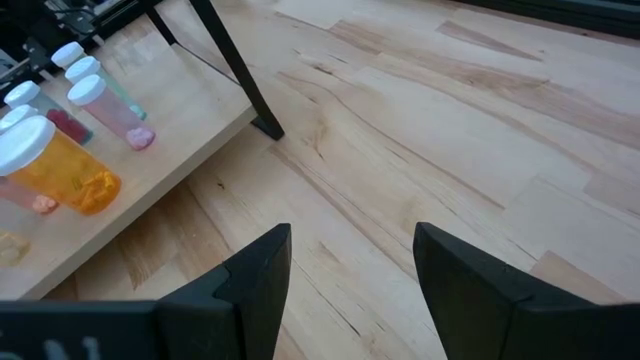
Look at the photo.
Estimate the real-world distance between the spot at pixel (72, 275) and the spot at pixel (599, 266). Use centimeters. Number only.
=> 38
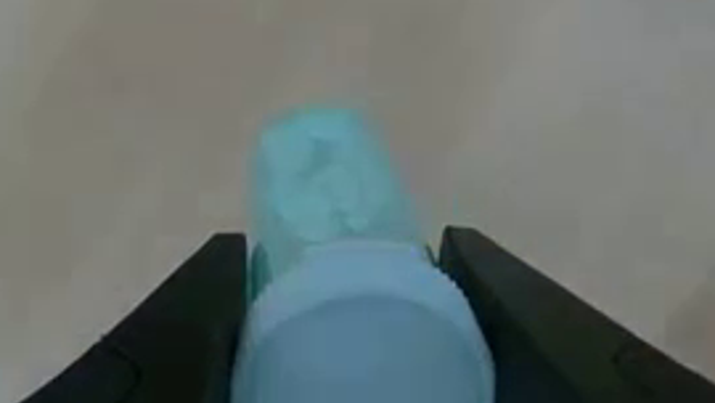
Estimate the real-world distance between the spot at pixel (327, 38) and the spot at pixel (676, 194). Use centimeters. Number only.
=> 7
